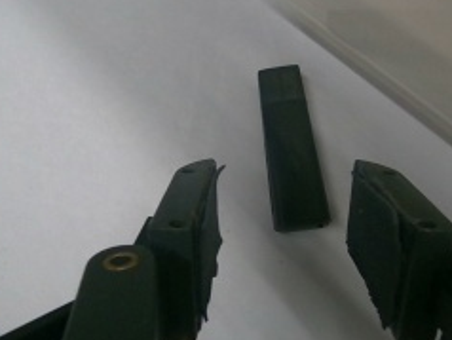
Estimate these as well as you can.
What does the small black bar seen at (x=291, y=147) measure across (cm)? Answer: Approximately 1.6 cm.
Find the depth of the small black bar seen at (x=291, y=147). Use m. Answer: Approximately 0.140 m.
